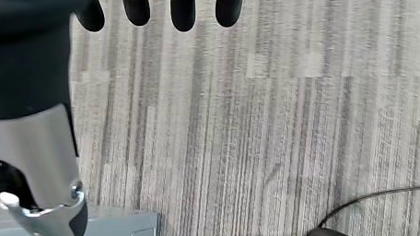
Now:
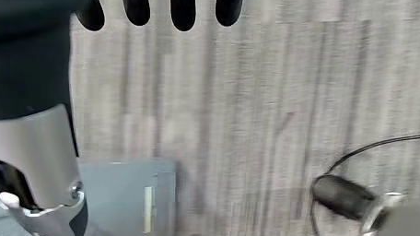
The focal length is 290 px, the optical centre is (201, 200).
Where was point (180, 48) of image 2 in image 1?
[164, 99]
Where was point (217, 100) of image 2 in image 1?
[202, 151]
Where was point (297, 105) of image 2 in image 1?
[284, 156]
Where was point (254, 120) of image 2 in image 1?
[240, 170]
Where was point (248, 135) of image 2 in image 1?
[234, 186]
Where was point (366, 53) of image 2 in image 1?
[349, 108]
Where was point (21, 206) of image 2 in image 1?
on the gripper
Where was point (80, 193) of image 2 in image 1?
on the gripper
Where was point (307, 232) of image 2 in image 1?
out of view
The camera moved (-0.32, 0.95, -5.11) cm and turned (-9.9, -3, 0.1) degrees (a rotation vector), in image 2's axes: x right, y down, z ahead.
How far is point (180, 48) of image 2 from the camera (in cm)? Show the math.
Match in image 1: (164, 99)
Lens distortion: small
Without the rotation = (164, 99) rotated by (9.9, 3, -0.1) degrees = (177, 39)
Shift in y = 39 − 48 = -9 px, too small to triangulate
Estimated depth ≈ 65.5 cm
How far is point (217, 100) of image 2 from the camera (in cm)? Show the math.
Match in image 1: (202, 151)
Lens distortion: small
Without the rotation = (202, 151) rotated by (9.9, 3, -0.1) degrees = (218, 97)
Shift in y = 97 − 100 = -3 px, too small to triangulate
Estimated depth ≈ 63.1 cm
